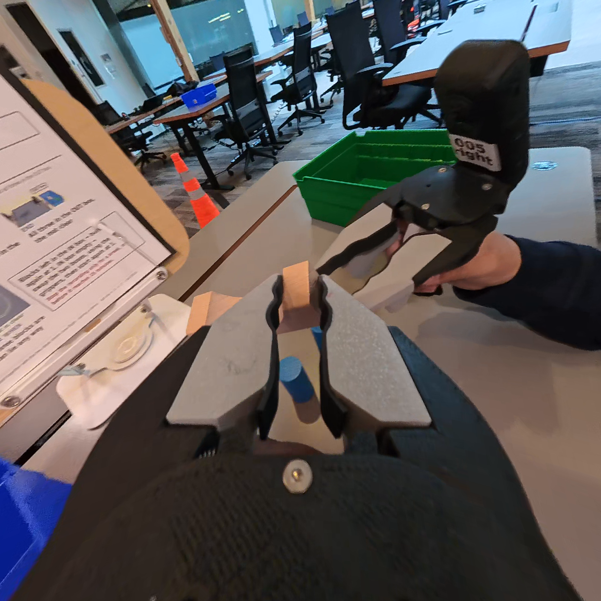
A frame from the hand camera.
Estimate the camera's range to point (582, 22). In centimetres, please. Answer: 333.9 centimetres
In this picture, how far from the camera is point (568, 220)? In centimetres, please. Answer: 38.1 centimetres
How far does the camera sit from point (456, 94)? In centimetres, please. Answer: 14.6 centimetres
Looking at this photo, what's the depth of point (551, 96)? In centimetres, please. Answer: 231.2 centimetres
how far away is point (546, 400) from point (429, 150)
In centimetres, please. Answer: 46.3 centimetres
Find the distance between point (546, 400) and the camera. In centimetres, please. Answer: 24.5 centimetres
Say the depth of point (429, 150). In centimetres, please. Answer: 49.3 centimetres
How far back from the lens is point (338, 384)? In centimetres, please. Answer: 7.3 centimetres
